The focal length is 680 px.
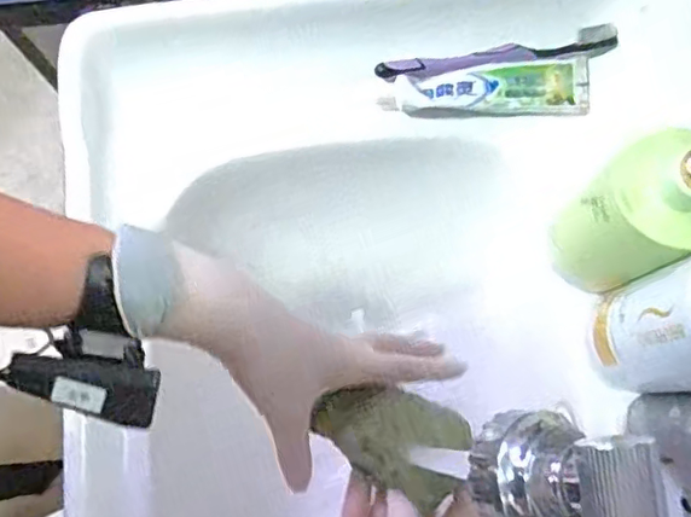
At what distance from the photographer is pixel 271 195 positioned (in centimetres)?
56.3

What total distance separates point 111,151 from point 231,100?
100 mm

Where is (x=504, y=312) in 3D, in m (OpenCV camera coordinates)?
(0.147, 0.050, 0.629)

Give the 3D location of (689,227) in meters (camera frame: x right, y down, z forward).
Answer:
(0.185, -0.017, 0.366)

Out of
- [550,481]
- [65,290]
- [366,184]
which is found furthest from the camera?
[366,184]

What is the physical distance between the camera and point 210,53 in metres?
0.517

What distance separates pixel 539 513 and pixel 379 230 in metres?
0.373

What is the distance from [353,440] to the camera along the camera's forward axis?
37.7 cm

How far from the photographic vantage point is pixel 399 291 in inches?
24.83

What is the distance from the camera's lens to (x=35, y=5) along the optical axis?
519mm

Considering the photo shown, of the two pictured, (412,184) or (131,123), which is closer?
(131,123)

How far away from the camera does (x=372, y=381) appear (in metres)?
0.402

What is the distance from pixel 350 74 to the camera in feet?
1.753

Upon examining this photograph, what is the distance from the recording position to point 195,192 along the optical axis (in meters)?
0.536

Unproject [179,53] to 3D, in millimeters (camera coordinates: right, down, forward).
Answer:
(-126, -155, 514)

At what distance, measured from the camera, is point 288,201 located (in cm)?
57.0

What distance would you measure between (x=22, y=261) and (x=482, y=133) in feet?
1.188

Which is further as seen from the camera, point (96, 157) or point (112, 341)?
point (96, 157)

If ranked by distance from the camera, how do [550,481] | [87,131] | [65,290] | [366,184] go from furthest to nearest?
[366,184] > [87,131] > [65,290] > [550,481]

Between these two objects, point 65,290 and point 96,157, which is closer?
point 65,290

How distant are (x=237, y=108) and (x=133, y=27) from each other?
0.312ft

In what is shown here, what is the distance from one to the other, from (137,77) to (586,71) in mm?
349

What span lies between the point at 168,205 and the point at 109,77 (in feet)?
0.343
